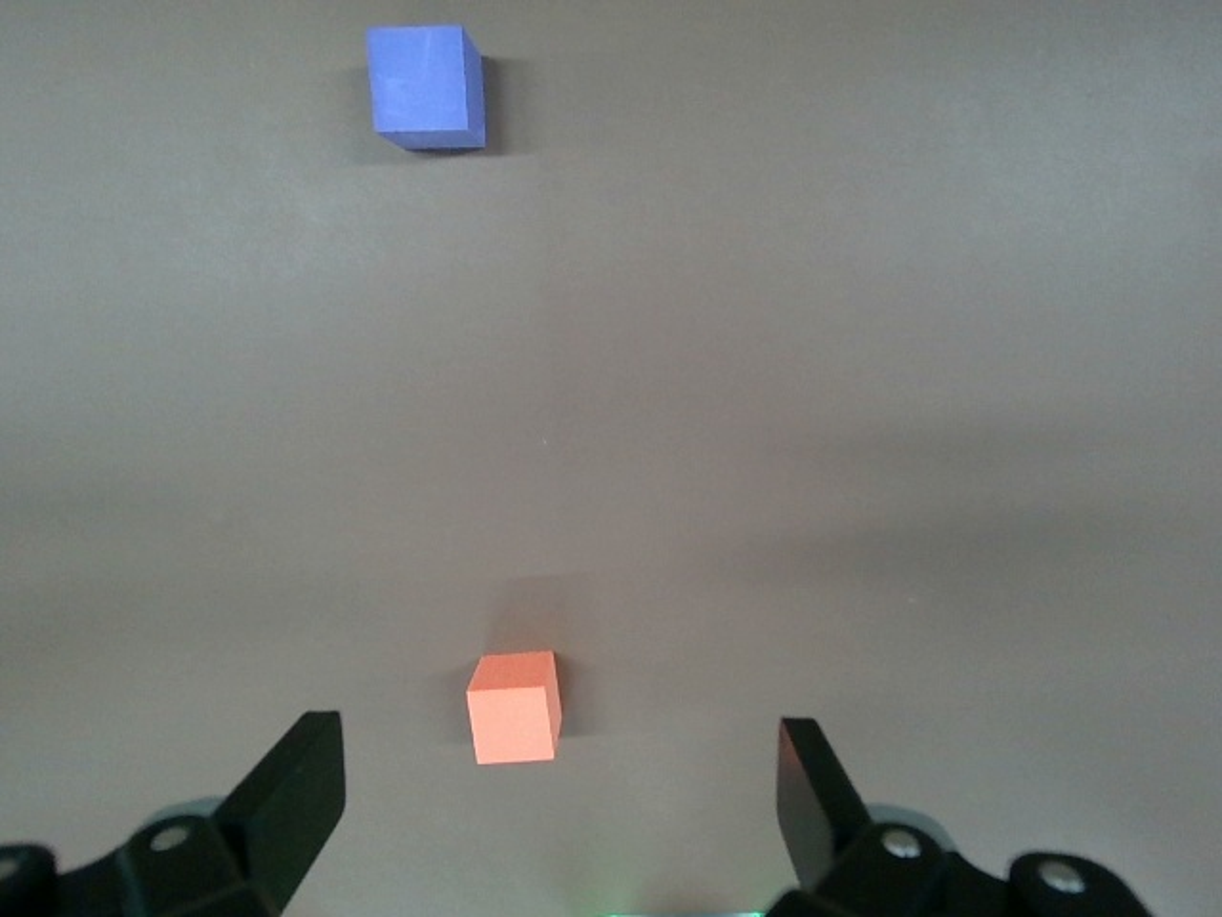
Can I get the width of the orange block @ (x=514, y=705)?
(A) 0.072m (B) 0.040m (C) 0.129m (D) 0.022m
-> (A) 0.072m
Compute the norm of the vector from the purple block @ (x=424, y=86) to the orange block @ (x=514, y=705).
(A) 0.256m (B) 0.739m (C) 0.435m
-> (C) 0.435m
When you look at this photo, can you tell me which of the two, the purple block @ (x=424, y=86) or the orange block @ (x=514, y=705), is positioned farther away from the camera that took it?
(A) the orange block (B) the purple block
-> (A) the orange block
